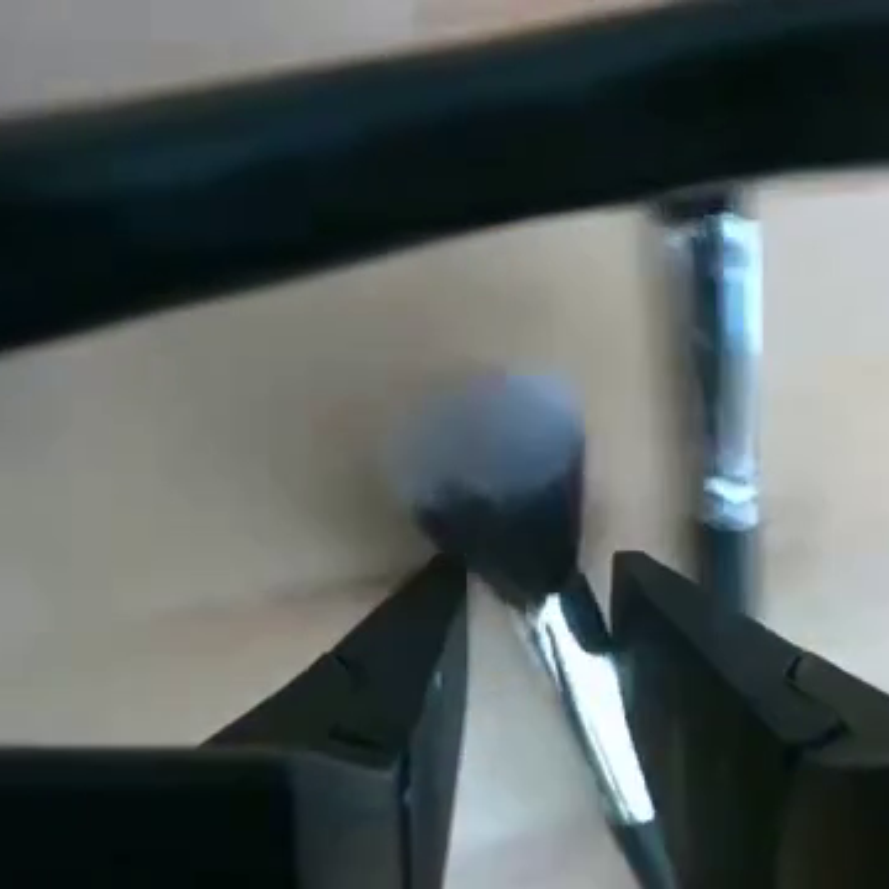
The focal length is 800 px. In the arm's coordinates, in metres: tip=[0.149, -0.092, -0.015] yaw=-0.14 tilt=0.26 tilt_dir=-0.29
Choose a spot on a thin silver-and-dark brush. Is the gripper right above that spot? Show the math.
Thin silver-and-dark brush: at (527, 534)
Going straight down, the gripper lands at: (518, 547)
Gap right in the image: about 0.001 m
Gap up in the image: about 0.001 m
Image right, in the arm's axes = (cos(yaw), sin(yaw)) = (cos(-0.14), sin(-0.14)) = (0.990, -0.140)
Image up, in the arm's axes = (-sin(yaw), cos(yaw)) = (0.140, 0.990)
Move = gap right * image right + gap up * image up = 0.001 * (0.990, -0.140) + 0.001 * (0.140, 0.990) = (0.001, 0.001) m
Target = tip + move = (0.149, -0.092) + (0.001, 0.001) = (0.150, -0.091) m
Distance to move = sqrt(0.001^2 + 0.001^2) = 0.001 m
Lined up (within 0.02 m)? 0.001 < 0.02, so yes
